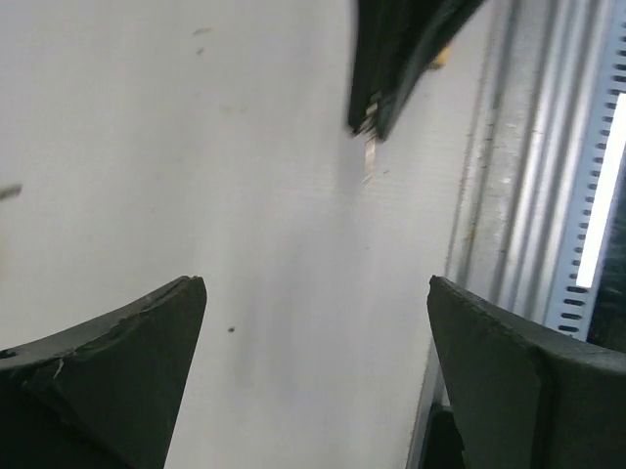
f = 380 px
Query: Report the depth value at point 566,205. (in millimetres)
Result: Around 313 millimetres
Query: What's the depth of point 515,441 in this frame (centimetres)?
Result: Around 8.2 centimetres
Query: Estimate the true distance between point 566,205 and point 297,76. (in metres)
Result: Around 0.246 metres
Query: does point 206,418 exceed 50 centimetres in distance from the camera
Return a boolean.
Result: False
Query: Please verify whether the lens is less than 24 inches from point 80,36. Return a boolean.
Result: True
